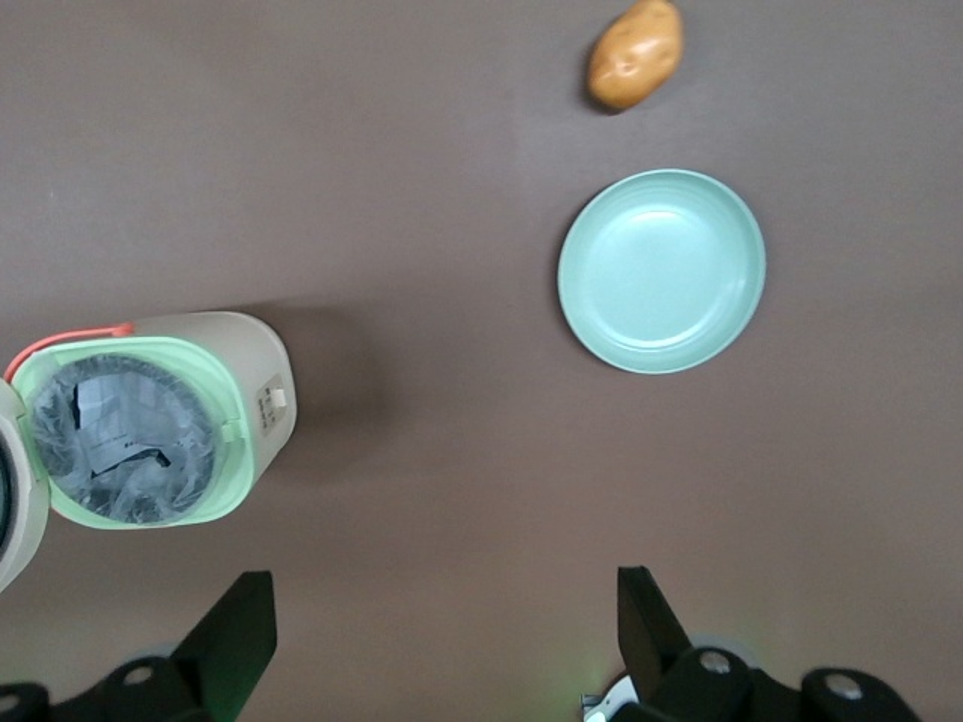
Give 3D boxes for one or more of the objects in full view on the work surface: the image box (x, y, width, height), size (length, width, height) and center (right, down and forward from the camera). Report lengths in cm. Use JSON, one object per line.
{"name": "light blue plate", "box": [558, 170, 208, 203], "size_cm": [19.6, 19.5, 1.8], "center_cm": [17.7, -8.6, 57.5]}

